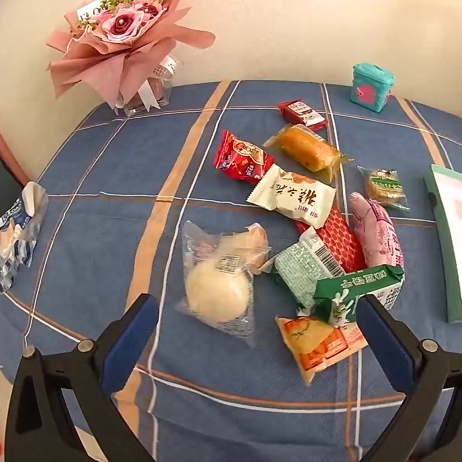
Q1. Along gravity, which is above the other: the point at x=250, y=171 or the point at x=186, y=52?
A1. It's the point at x=186, y=52.

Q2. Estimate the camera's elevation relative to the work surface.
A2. It's 224 mm up.

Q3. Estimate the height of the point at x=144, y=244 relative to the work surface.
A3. Its height is 0 mm.

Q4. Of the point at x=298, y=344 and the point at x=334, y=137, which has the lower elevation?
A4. It's the point at x=334, y=137.

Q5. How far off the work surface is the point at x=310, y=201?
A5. Its height is 29 mm.

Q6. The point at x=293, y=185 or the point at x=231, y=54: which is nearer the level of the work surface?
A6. It's the point at x=293, y=185.

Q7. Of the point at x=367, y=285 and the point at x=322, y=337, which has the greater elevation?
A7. The point at x=367, y=285 is higher.

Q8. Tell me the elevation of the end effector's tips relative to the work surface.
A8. The drop is 95 mm.

